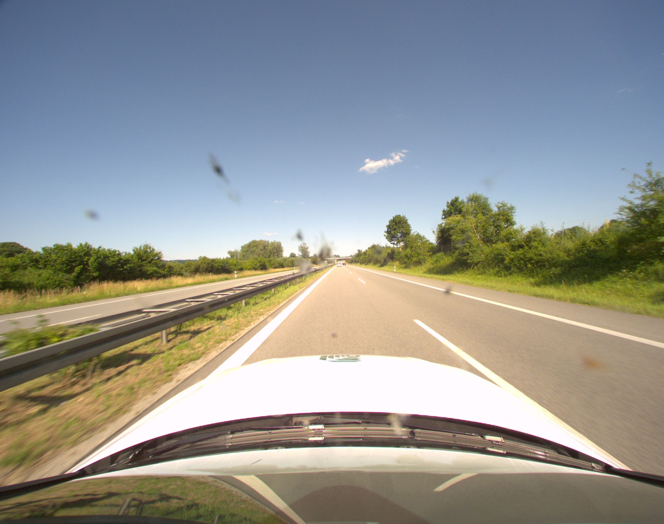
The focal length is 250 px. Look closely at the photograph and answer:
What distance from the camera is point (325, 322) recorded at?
6.32 metres

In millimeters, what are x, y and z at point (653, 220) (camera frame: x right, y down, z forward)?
(12021, -1490, 9417)

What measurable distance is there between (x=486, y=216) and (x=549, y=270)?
16.9 meters

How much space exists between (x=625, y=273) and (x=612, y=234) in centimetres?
182

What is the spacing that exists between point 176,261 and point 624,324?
4788cm

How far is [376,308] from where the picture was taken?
26.9ft

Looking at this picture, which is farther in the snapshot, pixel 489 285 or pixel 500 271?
pixel 500 271

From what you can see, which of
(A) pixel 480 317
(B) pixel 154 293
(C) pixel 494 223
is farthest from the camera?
(C) pixel 494 223

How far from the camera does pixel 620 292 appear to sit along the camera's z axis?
391 inches

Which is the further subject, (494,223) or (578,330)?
(494,223)

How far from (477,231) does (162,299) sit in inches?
1028

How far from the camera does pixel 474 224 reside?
28.5 metres

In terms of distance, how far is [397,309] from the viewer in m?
7.88

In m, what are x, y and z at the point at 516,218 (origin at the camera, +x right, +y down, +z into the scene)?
(19.88, -4.58, 27.42)

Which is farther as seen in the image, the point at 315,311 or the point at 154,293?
the point at 154,293

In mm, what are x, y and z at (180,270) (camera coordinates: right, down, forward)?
(-24588, 1478, 39031)

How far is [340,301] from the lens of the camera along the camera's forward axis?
32.8 feet

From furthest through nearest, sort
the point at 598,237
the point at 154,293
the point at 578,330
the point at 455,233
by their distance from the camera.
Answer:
1. the point at 455,233
2. the point at 154,293
3. the point at 598,237
4. the point at 578,330

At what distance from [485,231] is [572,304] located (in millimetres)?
21709

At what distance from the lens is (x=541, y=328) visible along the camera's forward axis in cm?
546

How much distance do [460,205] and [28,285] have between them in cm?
4414

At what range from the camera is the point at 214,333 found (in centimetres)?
538

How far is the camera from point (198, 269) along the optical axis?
43.2 m
